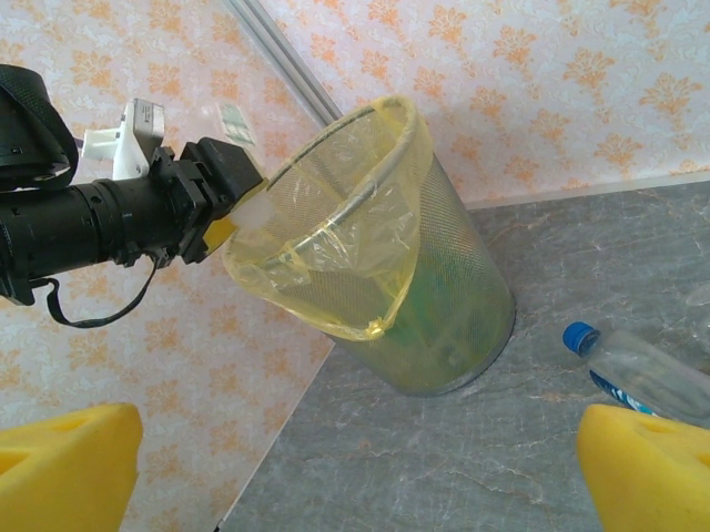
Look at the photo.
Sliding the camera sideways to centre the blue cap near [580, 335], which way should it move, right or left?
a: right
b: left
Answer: a: right
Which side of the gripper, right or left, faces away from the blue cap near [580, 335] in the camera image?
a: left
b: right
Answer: a: left
